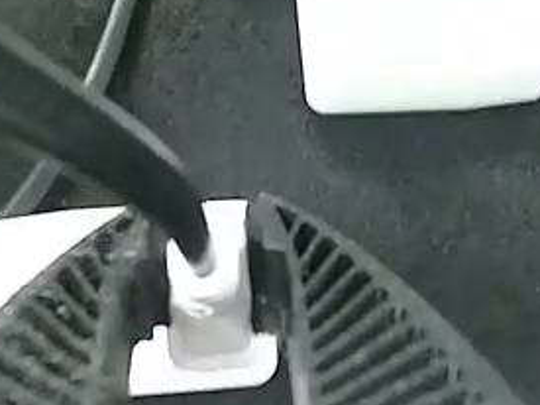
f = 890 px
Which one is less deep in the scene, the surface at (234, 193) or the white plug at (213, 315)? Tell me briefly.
Going with the white plug at (213, 315).

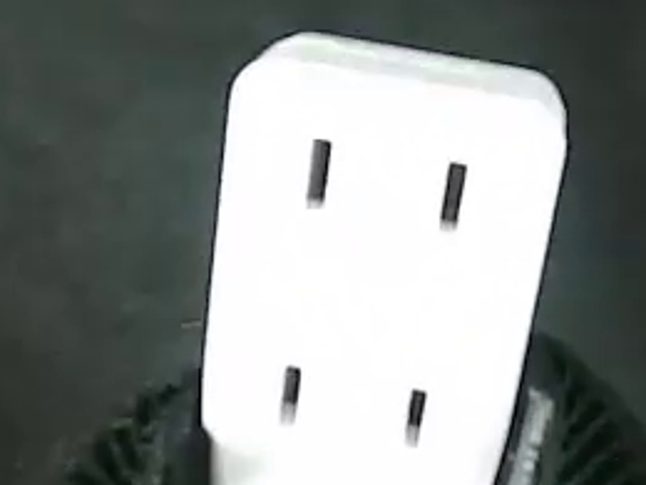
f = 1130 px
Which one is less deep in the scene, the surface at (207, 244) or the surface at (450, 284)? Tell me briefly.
Going with the surface at (450, 284).

